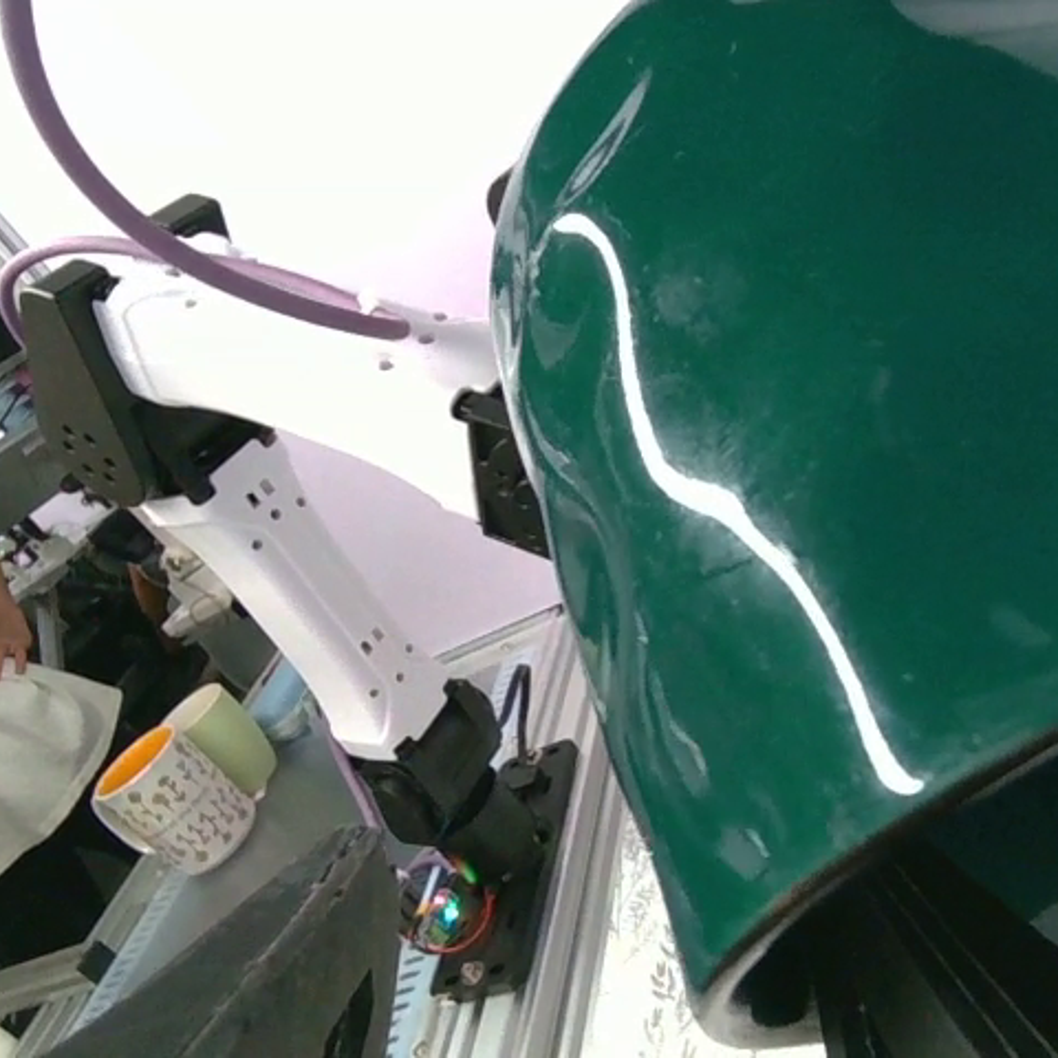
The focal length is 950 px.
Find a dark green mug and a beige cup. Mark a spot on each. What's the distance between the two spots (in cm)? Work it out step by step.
Dark green mug: at (1015, 296), depth ≈ 5.3 cm
Beige cup: at (173, 805), depth ≈ 85.5 cm
Offset across the image ≈ 48.6 cm
Depth offset = 85.5 − 5.3 = 80.2 cm
Distance = √(offset across the image² + depth offset²) = √(48.6² + 80.2²) = 93.8 cm
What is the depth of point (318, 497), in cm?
88.7
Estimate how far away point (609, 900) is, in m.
0.576
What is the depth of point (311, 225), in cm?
74.4
